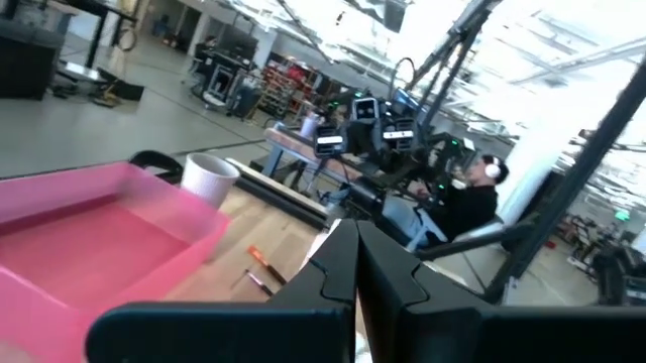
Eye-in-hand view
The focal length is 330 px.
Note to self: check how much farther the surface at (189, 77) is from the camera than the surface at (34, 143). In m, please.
3.10
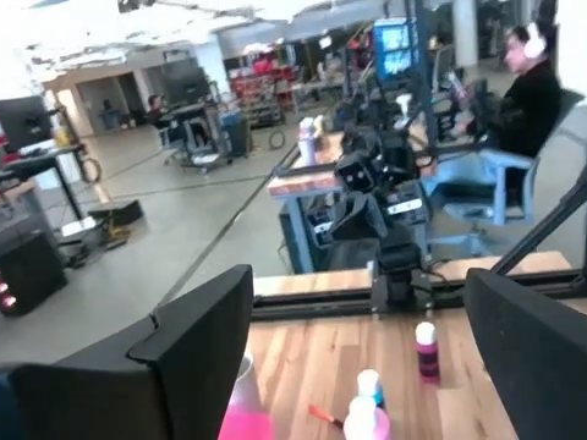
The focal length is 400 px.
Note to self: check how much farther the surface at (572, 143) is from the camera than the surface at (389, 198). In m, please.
3.37
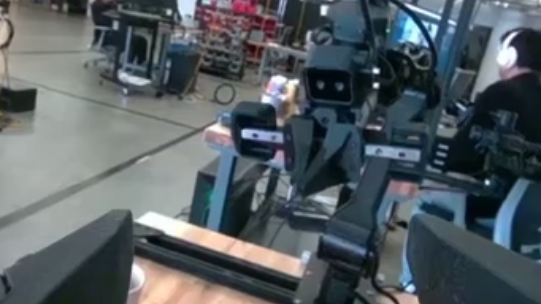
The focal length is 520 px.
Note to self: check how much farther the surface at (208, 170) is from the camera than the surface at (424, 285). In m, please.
2.48
